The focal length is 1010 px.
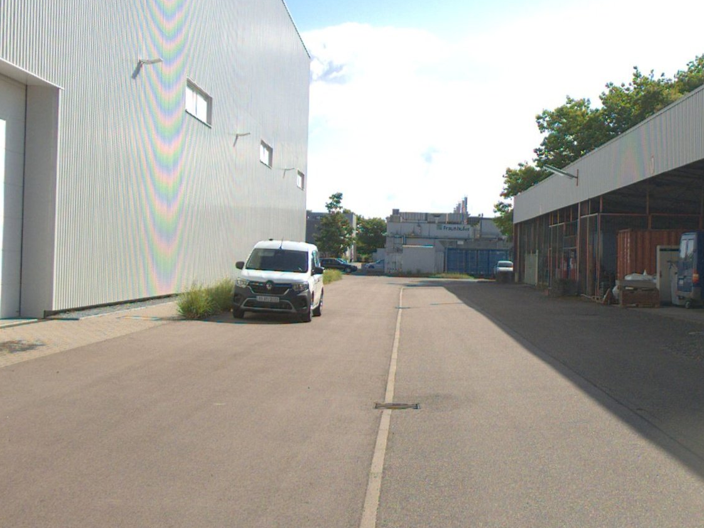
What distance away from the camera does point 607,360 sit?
50.3ft

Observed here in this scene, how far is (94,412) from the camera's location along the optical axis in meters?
9.81

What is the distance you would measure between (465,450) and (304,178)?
2392 inches

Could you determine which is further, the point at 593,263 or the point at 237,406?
the point at 593,263

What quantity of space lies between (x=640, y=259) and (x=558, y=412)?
27280 mm

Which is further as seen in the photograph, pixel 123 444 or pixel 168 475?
pixel 123 444

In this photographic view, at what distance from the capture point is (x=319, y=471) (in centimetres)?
760

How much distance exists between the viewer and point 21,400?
1042cm

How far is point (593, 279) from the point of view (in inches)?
1570

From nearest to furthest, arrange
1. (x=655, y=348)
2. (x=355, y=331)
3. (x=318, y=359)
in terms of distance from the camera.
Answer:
(x=318, y=359) → (x=655, y=348) → (x=355, y=331)

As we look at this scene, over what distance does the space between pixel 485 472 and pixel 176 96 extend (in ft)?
81.2

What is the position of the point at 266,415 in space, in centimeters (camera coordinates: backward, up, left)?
(-1021, -143, 84)

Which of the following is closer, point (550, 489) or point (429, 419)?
point (550, 489)

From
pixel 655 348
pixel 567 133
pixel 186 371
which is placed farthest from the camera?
pixel 567 133

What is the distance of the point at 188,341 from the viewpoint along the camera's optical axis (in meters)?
17.7

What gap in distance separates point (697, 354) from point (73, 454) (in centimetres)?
1127

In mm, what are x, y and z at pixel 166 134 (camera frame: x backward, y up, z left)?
(-29491, 3540, 5282)

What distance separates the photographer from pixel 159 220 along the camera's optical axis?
29.1m

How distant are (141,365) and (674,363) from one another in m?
7.59

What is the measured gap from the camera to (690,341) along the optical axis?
18524mm

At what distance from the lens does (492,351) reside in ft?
56.7

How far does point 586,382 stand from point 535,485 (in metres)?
5.97

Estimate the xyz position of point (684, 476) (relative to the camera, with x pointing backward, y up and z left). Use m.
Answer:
(-7.10, -1.45, -2.38)
